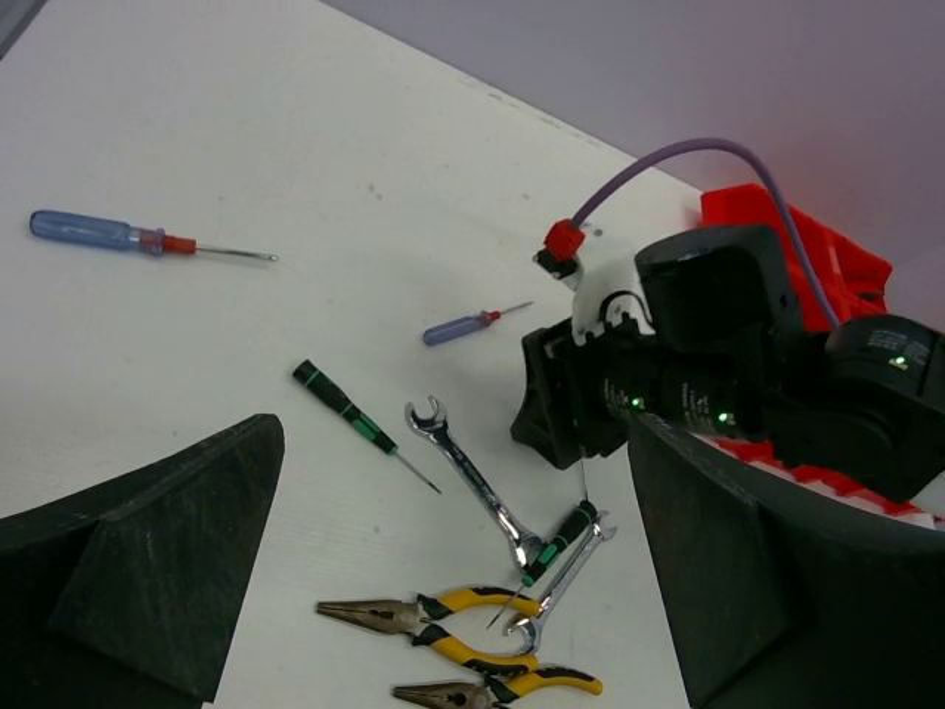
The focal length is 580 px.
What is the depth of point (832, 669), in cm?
6.8
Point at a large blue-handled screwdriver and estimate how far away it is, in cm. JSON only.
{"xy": [67, 228], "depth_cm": 39.7}
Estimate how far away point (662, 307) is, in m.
0.301
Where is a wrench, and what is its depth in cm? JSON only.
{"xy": [526, 545], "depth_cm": 46.4}
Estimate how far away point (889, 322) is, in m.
0.284
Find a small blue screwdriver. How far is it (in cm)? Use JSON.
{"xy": [464, 325], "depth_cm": 52.0}
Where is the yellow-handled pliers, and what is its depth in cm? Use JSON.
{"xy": [415, 619], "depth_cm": 39.7}
